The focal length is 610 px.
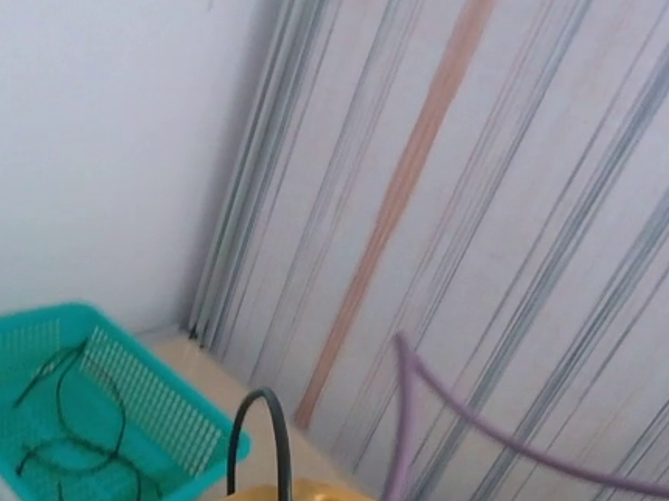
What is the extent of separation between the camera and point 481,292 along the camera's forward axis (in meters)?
0.808

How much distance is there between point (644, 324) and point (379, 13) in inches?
20.16

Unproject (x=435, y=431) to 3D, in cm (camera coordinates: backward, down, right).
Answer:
(-86.7, 26.0, 14.3)

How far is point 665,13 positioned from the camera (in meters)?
0.665

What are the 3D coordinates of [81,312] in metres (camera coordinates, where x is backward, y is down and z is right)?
(-0.824, 0.088, -0.358)

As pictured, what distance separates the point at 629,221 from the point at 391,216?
0.973 ft

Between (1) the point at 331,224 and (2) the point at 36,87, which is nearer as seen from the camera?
(2) the point at 36,87

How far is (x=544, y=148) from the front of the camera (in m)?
0.745

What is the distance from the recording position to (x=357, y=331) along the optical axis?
0.921m

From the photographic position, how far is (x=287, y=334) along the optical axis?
0.996 m

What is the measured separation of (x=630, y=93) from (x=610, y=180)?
0.093 metres

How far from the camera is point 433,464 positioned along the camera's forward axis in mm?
872

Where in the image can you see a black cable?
(284, 486)

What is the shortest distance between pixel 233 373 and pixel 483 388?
459 mm

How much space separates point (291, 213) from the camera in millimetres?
963

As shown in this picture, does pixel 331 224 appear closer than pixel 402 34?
No

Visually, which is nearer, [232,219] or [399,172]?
[399,172]

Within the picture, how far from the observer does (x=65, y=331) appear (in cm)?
82.1
